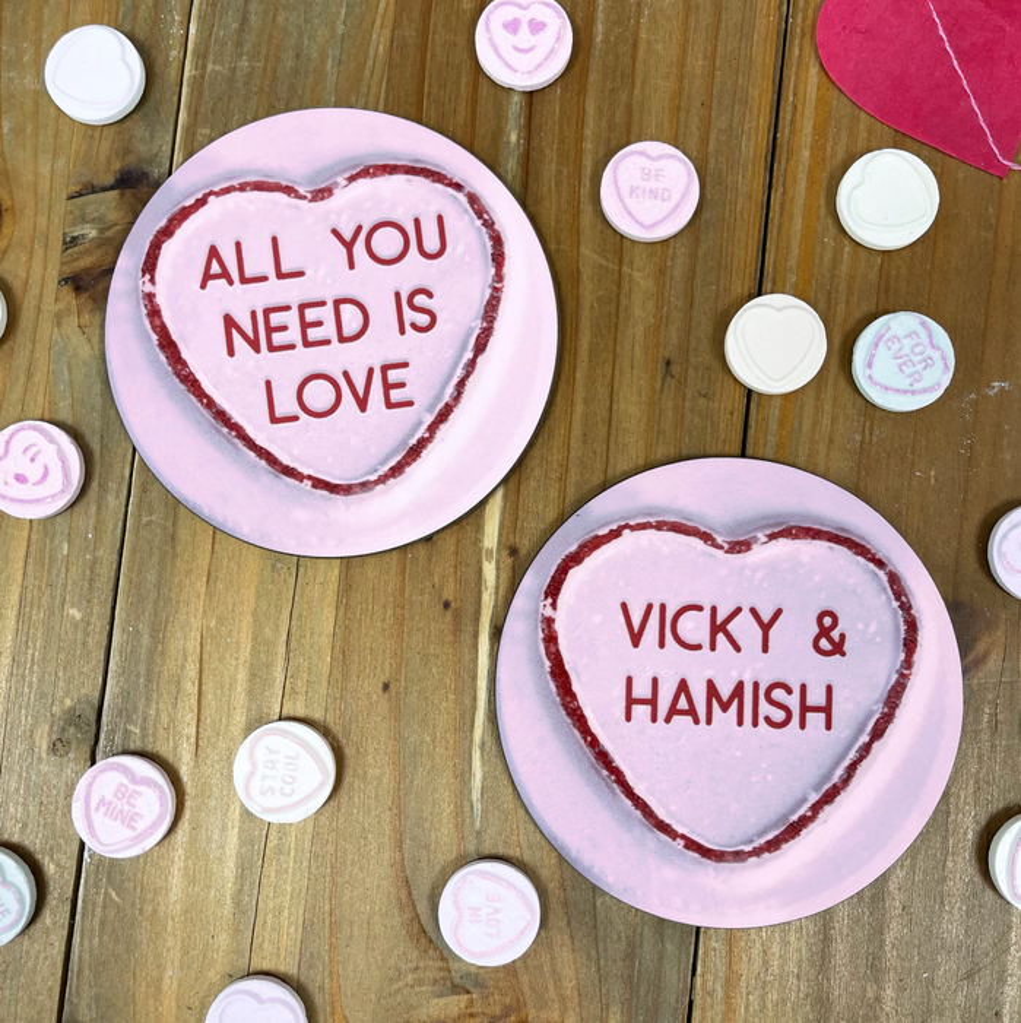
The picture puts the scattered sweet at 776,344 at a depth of 22.9 cm.
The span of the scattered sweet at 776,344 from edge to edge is 1.9 cm.
